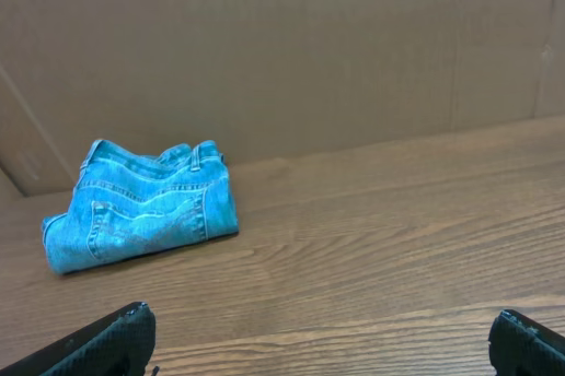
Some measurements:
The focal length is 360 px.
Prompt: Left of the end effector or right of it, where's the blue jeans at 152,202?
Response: Left, as far as I can tell.

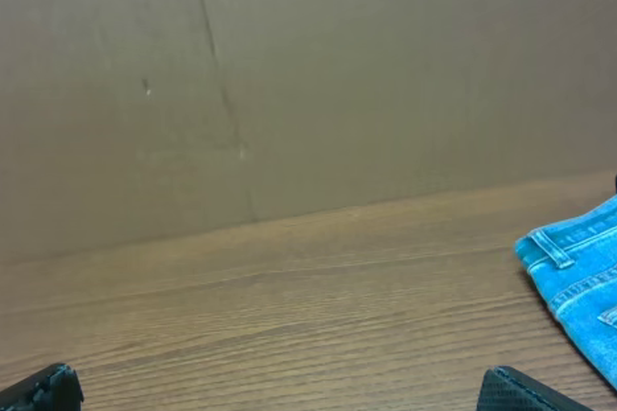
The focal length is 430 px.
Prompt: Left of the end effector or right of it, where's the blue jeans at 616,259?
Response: Right, as far as I can tell.

